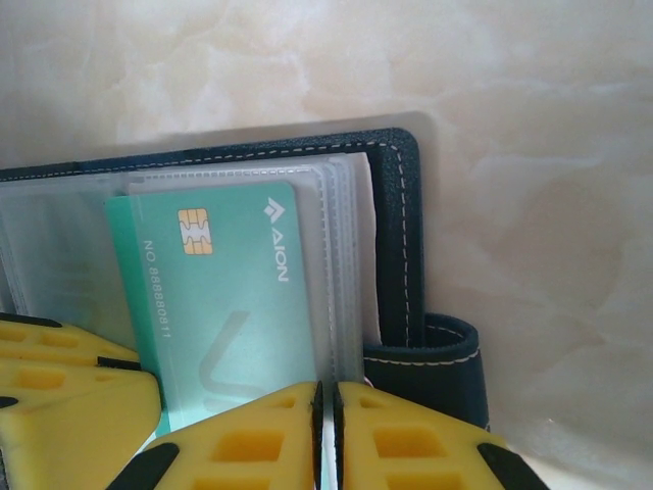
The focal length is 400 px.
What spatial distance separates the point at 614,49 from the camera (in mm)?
67

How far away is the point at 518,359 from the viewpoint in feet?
0.28

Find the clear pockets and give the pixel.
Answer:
[342,265]

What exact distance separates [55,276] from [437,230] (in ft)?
0.39

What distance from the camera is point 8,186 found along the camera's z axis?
5.01 inches

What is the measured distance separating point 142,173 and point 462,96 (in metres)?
0.08

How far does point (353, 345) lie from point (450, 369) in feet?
0.07

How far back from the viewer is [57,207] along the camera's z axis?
0.12 m

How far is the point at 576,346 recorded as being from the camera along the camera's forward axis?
0.262ft

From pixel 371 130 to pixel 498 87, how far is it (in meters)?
0.03

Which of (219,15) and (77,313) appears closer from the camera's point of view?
(219,15)

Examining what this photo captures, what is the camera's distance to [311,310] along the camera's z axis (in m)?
0.09

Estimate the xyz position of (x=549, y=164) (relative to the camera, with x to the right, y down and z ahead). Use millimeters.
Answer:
(42, -16, 75)

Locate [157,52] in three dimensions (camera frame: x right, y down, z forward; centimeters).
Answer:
(-4.4, -5.2, 10.4)

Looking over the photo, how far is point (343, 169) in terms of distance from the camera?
81 mm

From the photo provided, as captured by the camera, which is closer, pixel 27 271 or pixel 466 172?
pixel 466 172

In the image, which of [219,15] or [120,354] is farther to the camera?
[120,354]

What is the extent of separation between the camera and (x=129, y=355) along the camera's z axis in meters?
0.12
